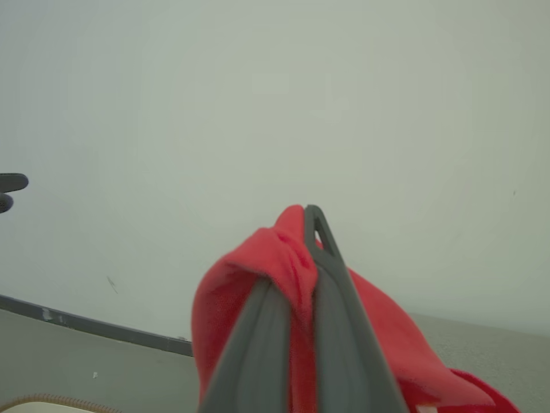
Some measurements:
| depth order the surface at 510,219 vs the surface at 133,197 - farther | the surface at 133,197 |
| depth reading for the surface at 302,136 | 534 mm |
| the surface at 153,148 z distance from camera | 591 mm |
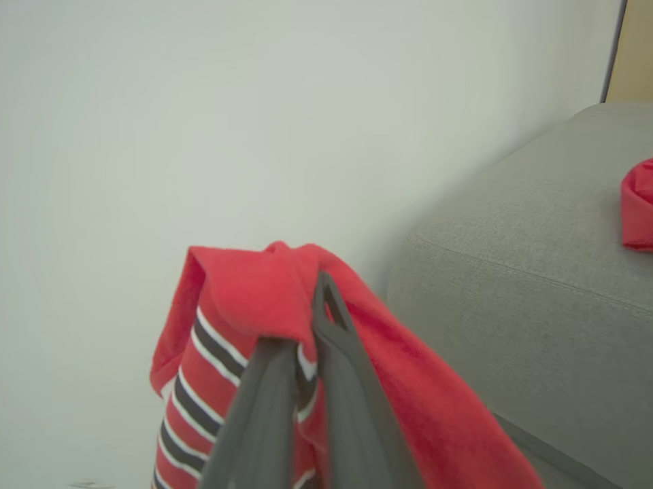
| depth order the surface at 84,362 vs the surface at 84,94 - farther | the surface at 84,362 |
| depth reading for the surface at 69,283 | 298 mm |
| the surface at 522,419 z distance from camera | 422 mm |
